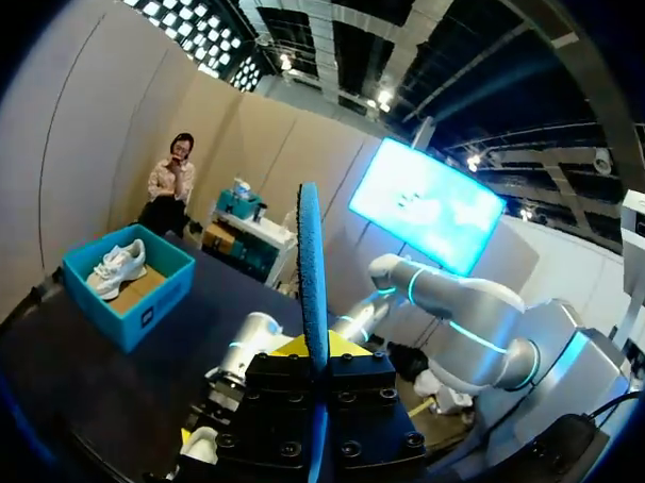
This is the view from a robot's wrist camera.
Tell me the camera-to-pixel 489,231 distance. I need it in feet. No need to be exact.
4
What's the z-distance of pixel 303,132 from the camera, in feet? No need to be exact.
7
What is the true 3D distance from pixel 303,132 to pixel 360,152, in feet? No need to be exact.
2
